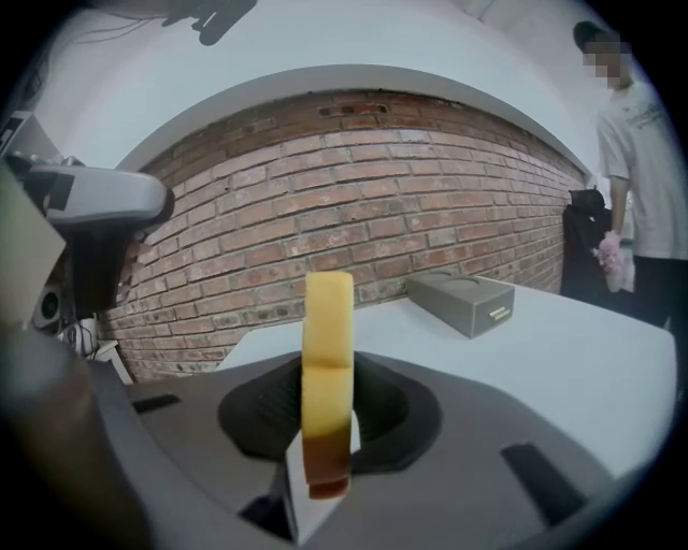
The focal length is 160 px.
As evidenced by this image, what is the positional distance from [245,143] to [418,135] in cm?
54.3

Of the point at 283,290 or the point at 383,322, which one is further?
the point at 283,290

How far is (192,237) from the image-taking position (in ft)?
1.297

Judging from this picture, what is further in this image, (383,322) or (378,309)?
(378,309)

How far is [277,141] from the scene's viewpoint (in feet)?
1.240

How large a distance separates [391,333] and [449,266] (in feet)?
1.096

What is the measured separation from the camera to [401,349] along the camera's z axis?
25.5 cm

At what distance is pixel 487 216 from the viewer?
1.510 ft

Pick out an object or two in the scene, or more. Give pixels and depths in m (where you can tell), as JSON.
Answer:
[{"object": "toaster", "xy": [464, 302], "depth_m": 0.227}, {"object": "bread", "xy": [328, 366]}]

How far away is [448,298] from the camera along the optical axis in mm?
270

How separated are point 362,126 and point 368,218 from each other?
0.297 metres

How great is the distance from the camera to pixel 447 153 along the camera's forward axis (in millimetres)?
418

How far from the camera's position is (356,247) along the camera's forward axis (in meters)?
0.442

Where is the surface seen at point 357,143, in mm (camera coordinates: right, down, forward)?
(50, -381, 397)

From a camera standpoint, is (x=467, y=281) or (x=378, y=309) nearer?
(x=467, y=281)

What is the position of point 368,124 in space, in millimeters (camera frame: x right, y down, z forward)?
(85, -459, 388)

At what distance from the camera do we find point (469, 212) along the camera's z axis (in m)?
0.452

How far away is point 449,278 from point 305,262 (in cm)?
37.0
